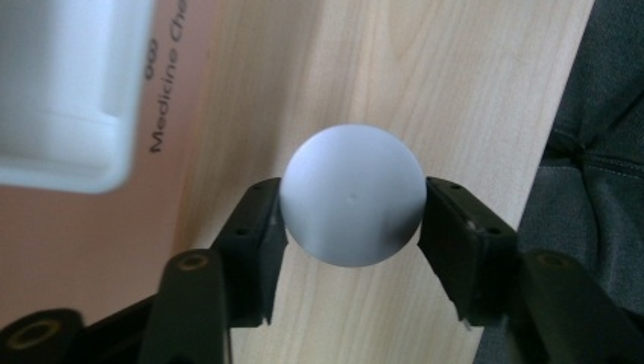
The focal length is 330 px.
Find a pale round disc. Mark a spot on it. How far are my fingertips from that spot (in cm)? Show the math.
Where the fingertips would meet: at (350, 204), depth ≈ 11.4 cm
Pale round disc: at (351, 188), depth ≈ 9.0 cm
Forward = object depth − fingertip depth = 9.0 − 11.4 = -2.4 cm
Right of the fingertips ≈ -0.2 cm
Down from the fingertips ≈ -0.6 cm
Total distance = √(forward² + right² + down²) = √((-2.4)² + (-0.2)² + (-0.6)²) = 2.5 cm
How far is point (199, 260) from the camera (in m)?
0.070
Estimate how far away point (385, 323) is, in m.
0.157
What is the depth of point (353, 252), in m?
0.092
